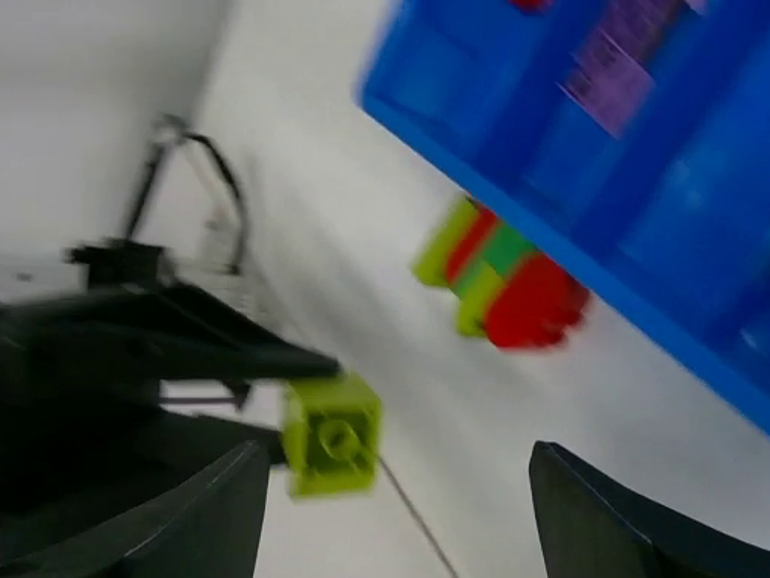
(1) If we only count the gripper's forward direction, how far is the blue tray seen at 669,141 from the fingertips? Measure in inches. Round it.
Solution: The blue tray seen at 669,141 is 8 inches ahead.
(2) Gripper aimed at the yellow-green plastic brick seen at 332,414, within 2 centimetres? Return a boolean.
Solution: false
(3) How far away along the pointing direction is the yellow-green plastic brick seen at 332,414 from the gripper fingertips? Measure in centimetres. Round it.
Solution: 5 centimetres or so.
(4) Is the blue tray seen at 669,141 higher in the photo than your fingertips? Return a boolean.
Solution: True.
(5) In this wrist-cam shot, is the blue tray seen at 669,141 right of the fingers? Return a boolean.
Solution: true
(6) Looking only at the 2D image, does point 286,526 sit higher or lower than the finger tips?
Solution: In the 2D image, point 286,526 appears lower than the finger tips.
